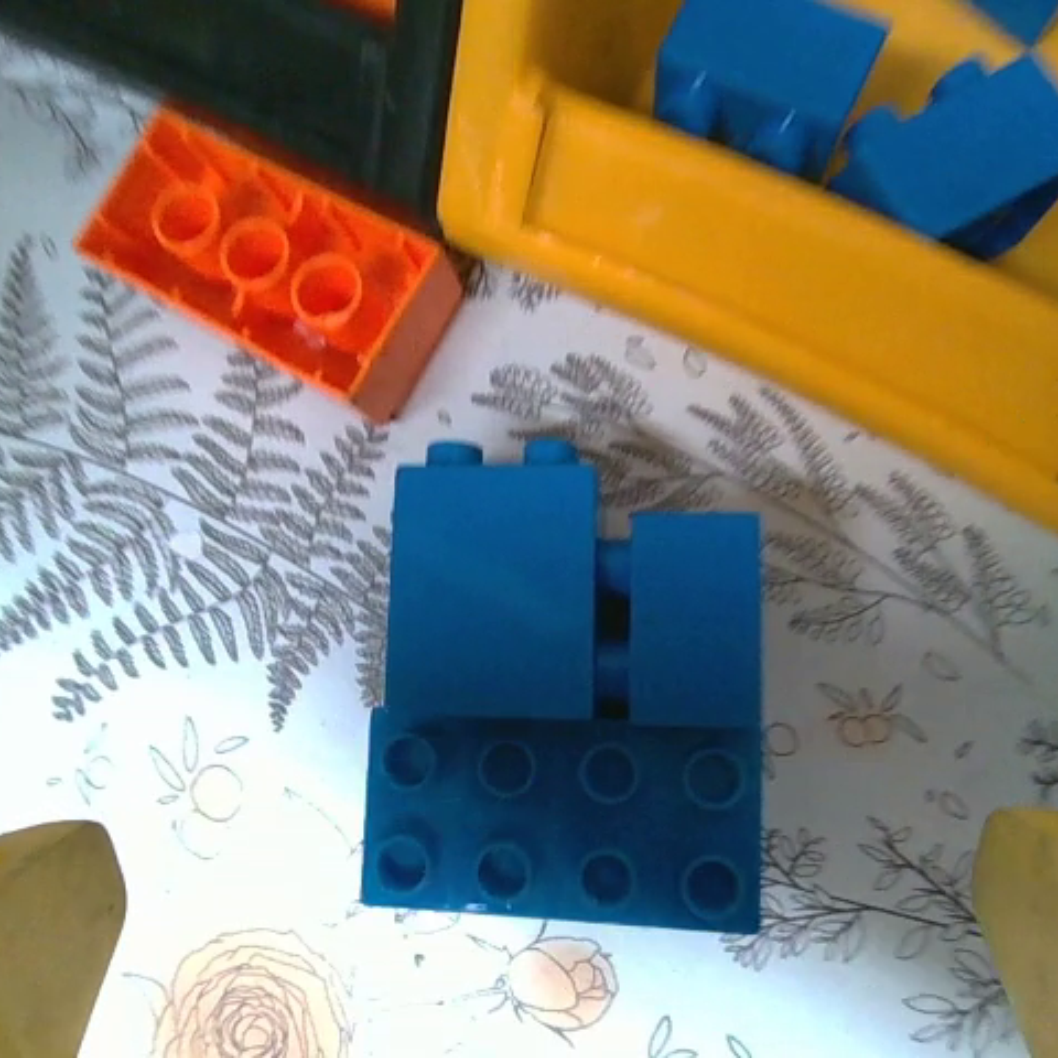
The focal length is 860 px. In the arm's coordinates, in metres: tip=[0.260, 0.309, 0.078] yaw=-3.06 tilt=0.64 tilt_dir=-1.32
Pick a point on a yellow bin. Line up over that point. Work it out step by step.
Yellow bin: pixel (796, 309)
Where the gripper would land: (580, 806)
Error right in the picture ≈ 0.035 m
Error up in the picture ≈ 0.071 m
Picture right, in the arm's axes = (cos(yaw), sin(yaw)) = (cos(-3.06), sin(-3.06)) = (-0.997, -0.082)
Picture up, in the arm's axes = (-sin(yaw), cos(yaw)) = (0.082, -0.997)
Move = error right · picture right + error up · picture up = 0.035 · (-0.997, -0.082) + 0.071 · (0.082, -0.997) = (-0.029, -0.074) m
New position = tip + move = (0.260, 0.309) + (-0.029, -0.074) = (0.231, 0.235) m
Distance to move = √((-0.029)² + (-0.074)²) = 0.079 m
Lined up before moving (within 0.02 m)? 0.079 ≥ 0.02, so no
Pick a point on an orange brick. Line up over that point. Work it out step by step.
Orange brick: pixel (270, 274)
Where the gripper would land: (580, 806)
Error right in the picture ≈ -0.054 m
Error up in the picture ≈ 0.093 m
Picture right, in the arm's axes = (cos(yaw), sin(yaw)) = (cos(-3.06), sin(-3.06)) = (-0.997, -0.082)
Picture up, in the arm's axes = (-sin(yaw), cos(yaw)) = (0.082, -0.997)
Move = error right · picture right + error up · picture up = -0.054 · (-0.997, -0.082) + 0.093 · (0.082, -0.997) = (0.061, -0.088) m
New position = tip + move = (0.260, 0.309) + (0.061, -0.088) = (0.321, 0.221) m
Distance to move = √(0.061² + (-0.088)²) = 0.107 m
Lined up before moving (within 0.02 m)? 0.107 ≥ 0.02, so no
